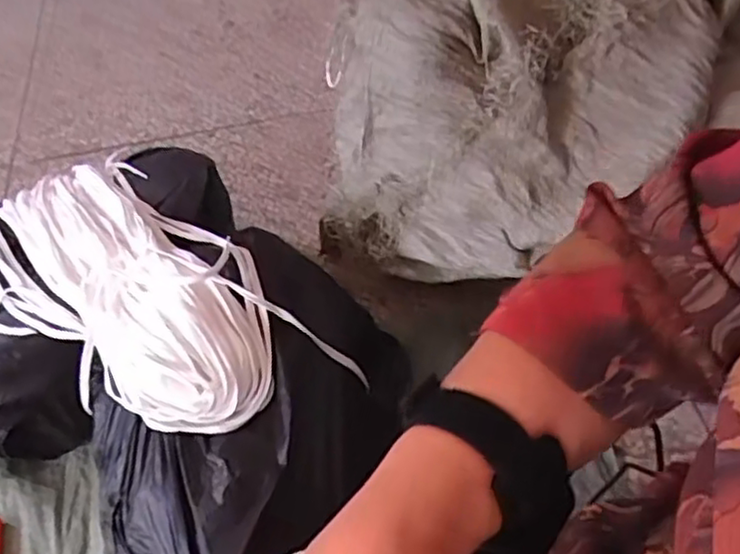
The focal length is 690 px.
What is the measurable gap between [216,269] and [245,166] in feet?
1.724

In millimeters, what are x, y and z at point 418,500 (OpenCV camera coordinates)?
(17, 80, 250)

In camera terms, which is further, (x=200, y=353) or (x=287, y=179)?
(x=287, y=179)

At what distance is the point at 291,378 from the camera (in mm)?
741

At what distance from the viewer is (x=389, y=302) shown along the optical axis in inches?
39.87

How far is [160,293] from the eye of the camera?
0.717 metres

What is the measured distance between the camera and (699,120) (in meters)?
0.753

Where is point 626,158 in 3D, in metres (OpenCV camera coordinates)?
(0.276, -0.128, 0.754)

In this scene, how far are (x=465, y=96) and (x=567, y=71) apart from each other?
13.1cm

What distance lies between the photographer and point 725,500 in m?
0.179

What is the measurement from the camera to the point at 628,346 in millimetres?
280

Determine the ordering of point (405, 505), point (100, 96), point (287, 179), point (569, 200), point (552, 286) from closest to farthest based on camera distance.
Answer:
1. point (405, 505)
2. point (552, 286)
3. point (569, 200)
4. point (287, 179)
5. point (100, 96)

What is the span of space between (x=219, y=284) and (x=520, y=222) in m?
0.339

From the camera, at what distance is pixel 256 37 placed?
1.444 m

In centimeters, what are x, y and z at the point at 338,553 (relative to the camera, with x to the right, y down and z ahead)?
(-1.1, 9.8, 24.5)

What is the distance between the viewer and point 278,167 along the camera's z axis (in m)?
1.217

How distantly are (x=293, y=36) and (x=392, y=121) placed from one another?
0.709 metres

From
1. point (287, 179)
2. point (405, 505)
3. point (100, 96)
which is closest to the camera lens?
point (405, 505)

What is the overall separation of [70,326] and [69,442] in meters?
0.160

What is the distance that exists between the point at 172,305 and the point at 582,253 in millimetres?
497

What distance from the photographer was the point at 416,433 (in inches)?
10.89

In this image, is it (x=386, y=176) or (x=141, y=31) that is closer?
(x=386, y=176)

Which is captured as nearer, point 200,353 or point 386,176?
point 200,353
